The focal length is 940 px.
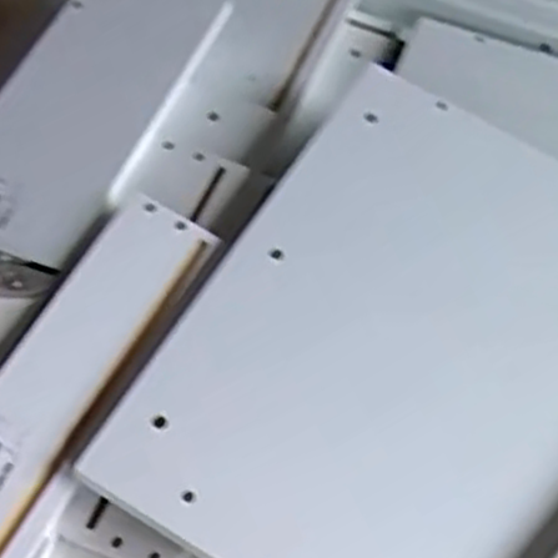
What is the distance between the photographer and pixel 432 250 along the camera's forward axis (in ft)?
2.85

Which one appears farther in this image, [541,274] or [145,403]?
[541,274]

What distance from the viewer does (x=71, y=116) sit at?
0.92 metres

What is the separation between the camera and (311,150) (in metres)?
0.87

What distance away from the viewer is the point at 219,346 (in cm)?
75.2

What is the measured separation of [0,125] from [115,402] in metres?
0.31

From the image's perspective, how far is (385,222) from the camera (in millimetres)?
859

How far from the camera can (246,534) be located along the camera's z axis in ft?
2.26

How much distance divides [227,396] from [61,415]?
0.13 metres

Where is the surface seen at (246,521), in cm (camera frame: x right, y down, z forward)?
(-2.4, 18.1, 69.2)

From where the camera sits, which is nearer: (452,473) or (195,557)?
(195,557)

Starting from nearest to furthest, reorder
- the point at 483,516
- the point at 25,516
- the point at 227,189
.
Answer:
the point at 25,516
the point at 483,516
the point at 227,189

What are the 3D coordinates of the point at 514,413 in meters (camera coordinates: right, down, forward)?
(0.192, 0.112, 0.796)

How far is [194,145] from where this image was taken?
0.90 metres

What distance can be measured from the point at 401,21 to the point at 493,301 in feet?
1.23

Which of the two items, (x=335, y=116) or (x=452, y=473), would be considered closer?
(x=452, y=473)

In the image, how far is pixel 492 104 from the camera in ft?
3.43

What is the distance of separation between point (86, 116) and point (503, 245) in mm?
417

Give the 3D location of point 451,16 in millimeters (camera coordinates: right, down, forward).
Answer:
(183, -282, 1077)

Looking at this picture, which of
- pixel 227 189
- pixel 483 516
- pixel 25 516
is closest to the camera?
pixel 25 516

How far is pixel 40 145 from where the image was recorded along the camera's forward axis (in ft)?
3.01

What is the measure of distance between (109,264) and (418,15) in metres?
0.50

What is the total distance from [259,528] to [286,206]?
0.28 m
